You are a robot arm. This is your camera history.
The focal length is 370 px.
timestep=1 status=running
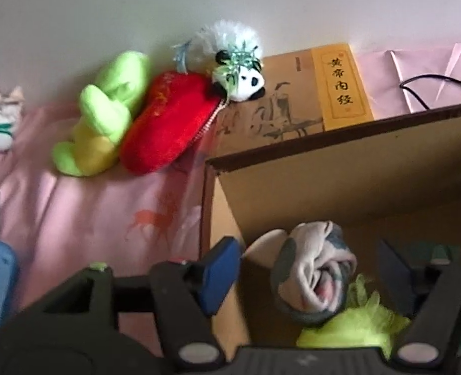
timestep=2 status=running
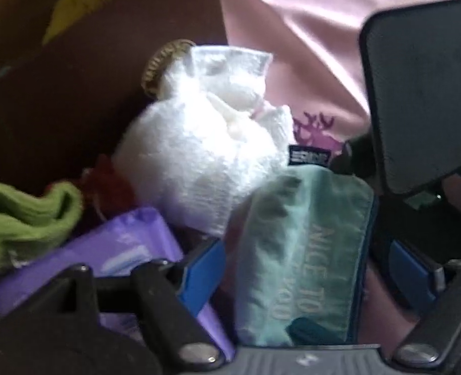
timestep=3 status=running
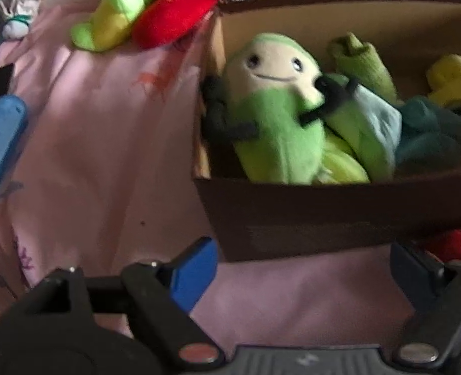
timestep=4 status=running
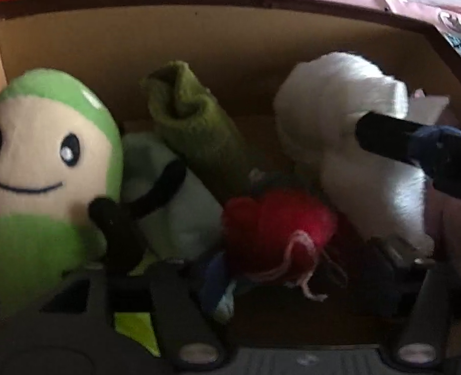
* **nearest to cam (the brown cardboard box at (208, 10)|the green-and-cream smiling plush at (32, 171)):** the green-and-cream smiling plush
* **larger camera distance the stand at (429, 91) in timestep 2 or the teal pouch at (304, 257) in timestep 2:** the teal pouch
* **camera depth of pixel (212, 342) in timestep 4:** 6.9 cm
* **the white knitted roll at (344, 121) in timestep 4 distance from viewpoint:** 15.8 cm
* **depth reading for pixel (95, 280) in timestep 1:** 9.4 cm
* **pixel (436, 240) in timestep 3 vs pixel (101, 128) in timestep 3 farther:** pixel (101, 128) in timestep 3
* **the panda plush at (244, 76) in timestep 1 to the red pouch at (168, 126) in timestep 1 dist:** 11.1 cm
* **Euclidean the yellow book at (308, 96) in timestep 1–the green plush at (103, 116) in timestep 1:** 23.9 cm
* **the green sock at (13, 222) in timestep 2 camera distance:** 14.1 cm
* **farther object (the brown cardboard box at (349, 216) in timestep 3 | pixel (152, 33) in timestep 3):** pixel (152, 33) in timestep 3
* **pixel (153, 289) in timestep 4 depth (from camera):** 9.0 cm
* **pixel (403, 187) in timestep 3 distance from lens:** 18.0 cm
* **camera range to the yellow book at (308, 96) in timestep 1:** 42.2 cm
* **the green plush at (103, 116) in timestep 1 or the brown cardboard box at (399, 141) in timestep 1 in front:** the brown cardboard box
